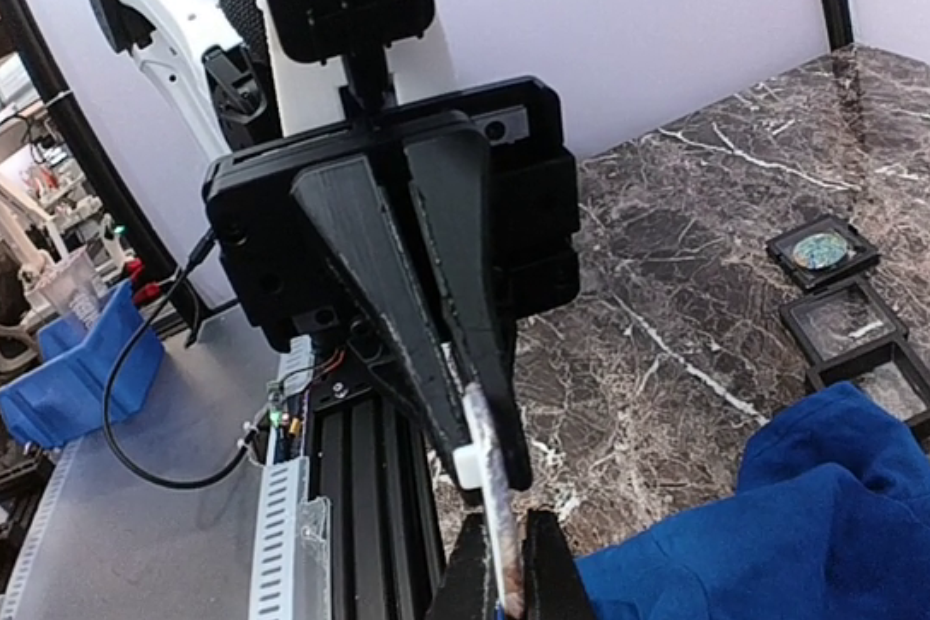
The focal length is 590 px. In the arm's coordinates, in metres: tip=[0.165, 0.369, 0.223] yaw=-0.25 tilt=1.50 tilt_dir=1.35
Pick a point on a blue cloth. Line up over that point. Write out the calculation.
Blue cloth: pixel (841, 545)
Where the gripper would land: (514, 534)
Gap right in the image ≈ 0.097 m
Gap up in the image ≈ 0.057 m
Image right, in the arm's axes = (cos(yaw), sin(yaw)) = (cos(-0.25), sin(-0.25)) = (0.969, -0.247)
Image up, in the arm's axes = (-sin(yaw), cos(yaw)) = (0.247, 0.969)
Move = gap right × image right + gap up × image up = 0.097 × (0.969, -0.247) + 0.057 × (0.247, 0.969) = (0.108, 0.031) m
New position = tip + move = (0.165, 0.369) + (0.108, 0.031) = (0.273, 0.400) m
Distance to move = √(0.108² + 0.031²) = 0.112 m
Lined up before the move (within 0.02 m)? 0.112 ≥ 0.02, so no
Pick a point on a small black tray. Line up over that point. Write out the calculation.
Small black tray: pixel (929, 403)
Where the gripper would land: (514, 534)
Gap right in the image ≈ 0.187 m
Gap up in the image ≈ 0.131 m
Image right, in the arm's axes = (cos(yaw), sin(yaw)) = (cos(-0.25), sin(-0.25)) = (0.969, -0.247)
Image up, in the arm's axes = (-sin(yaw), cos(yaw)) = (0.247, 0.969)
Move = gap right × image right + gap up × image up = 0.187 × (0.969, -0.247) + 0.131 × (0.247, 0.969) = (0.214, 0.081) m
New position = tip + move = (0.165, 0.369) + (0.214, 0.081) = (0.379, 0.450) m
Distance to move = √(0.214² + 0.081²) = 0.229 m
Lined up before the move (within 0.02 m)? 0.229 ≥ 0.02, so no
